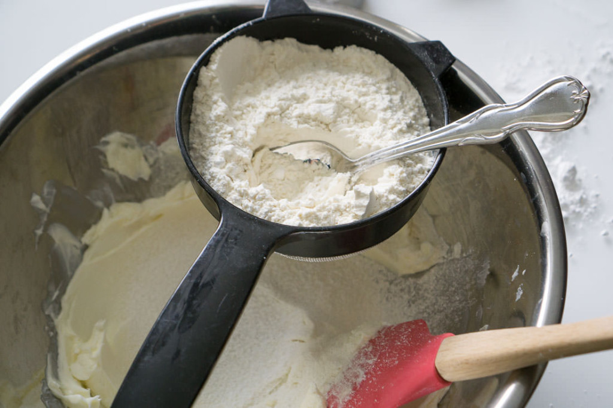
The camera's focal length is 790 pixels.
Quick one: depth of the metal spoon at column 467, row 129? 36.3 centimetres
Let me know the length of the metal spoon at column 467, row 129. 14.8 centimetres
